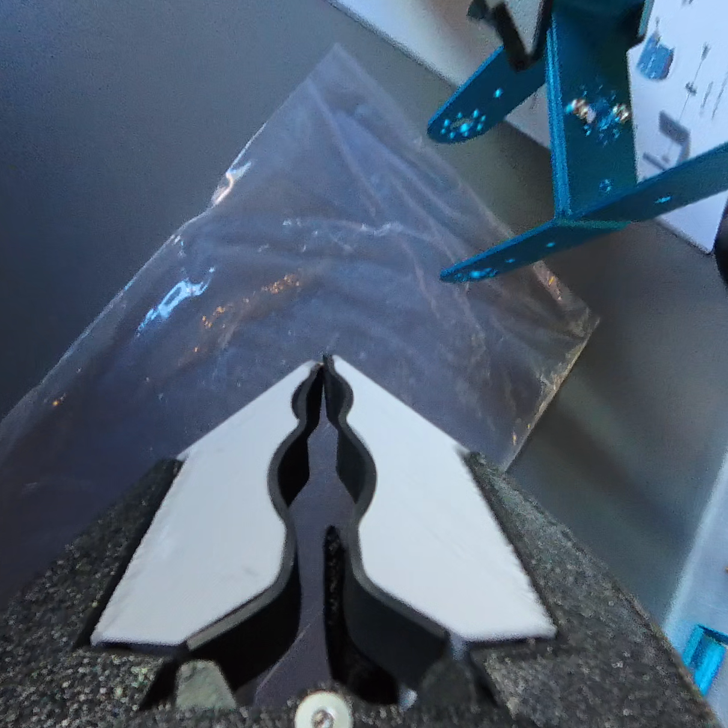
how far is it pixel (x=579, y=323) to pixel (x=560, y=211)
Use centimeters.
Pixel (x=579, y=323) and pixel (x=560, y=211) are 13 centimetres apart.

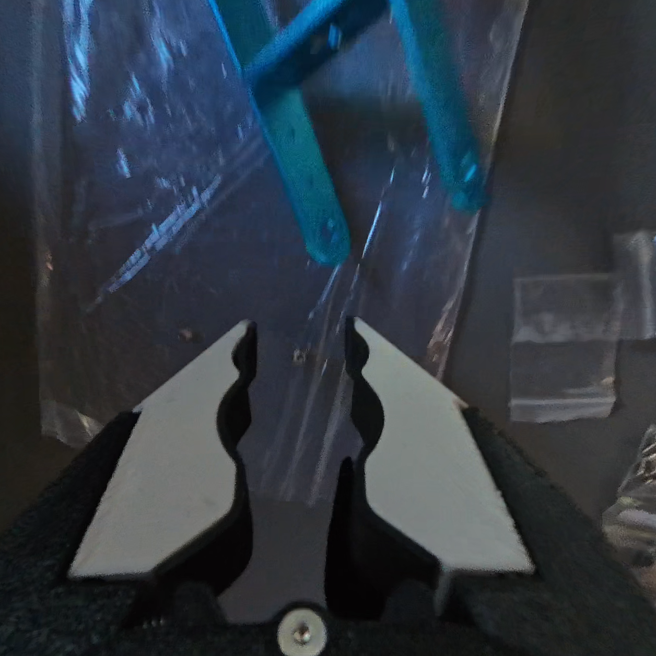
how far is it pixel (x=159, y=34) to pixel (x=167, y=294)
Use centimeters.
Pixel (x=159, y=34) and pixel (x=167, y=294) are 10 centimetres apart.

